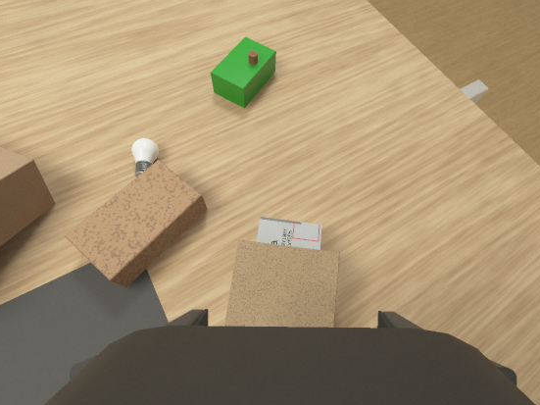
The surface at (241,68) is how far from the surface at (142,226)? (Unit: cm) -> 17.4
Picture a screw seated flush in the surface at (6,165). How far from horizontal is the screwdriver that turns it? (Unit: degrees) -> 70
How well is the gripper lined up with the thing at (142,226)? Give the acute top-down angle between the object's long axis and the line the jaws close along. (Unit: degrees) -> 52
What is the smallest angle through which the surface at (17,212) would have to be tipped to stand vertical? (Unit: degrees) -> 0
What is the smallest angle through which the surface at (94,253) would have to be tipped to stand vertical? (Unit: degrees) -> 90
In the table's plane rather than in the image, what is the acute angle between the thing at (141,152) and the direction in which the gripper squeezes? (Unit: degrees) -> 84
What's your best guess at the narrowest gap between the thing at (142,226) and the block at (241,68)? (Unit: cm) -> 10.2
